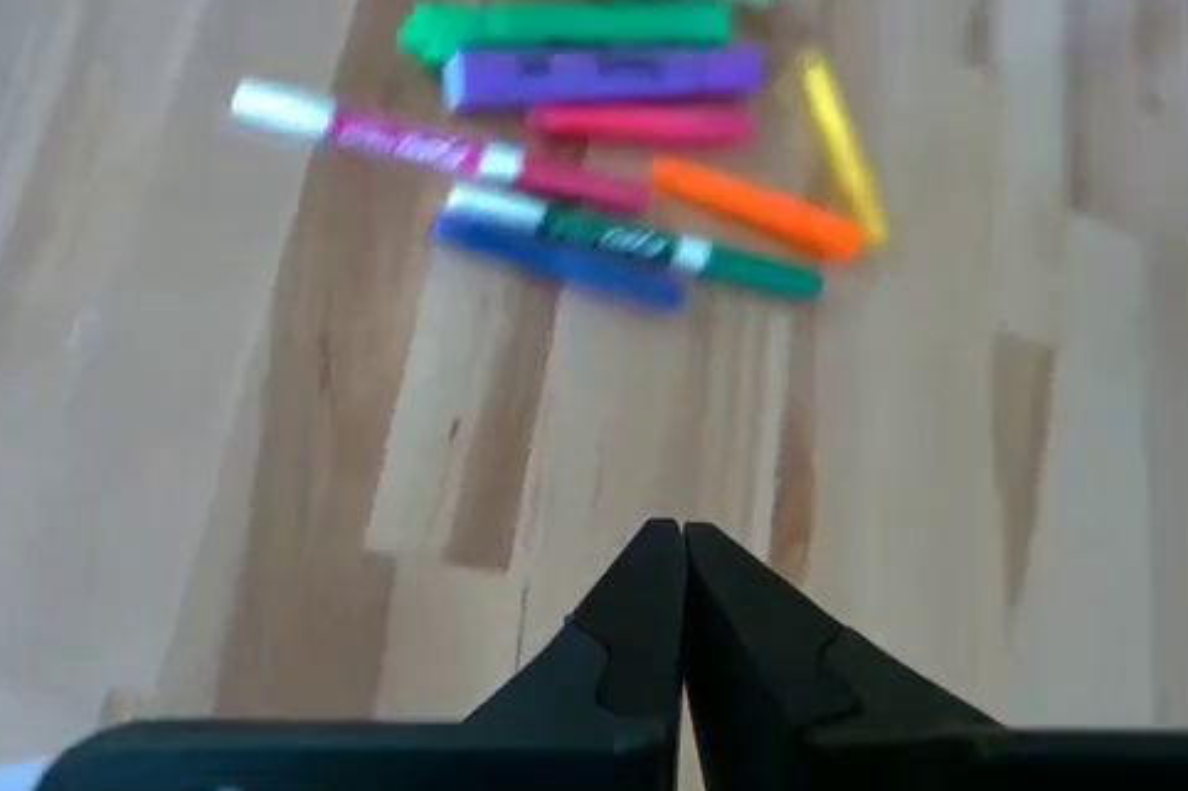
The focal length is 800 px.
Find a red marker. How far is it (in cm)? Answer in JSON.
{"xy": [282, 109], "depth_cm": 25.2}
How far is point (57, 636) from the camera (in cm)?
20.5
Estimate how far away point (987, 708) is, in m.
0.289
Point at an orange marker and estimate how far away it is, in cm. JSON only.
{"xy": [819, 232], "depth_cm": 30.1}
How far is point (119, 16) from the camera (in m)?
0.245
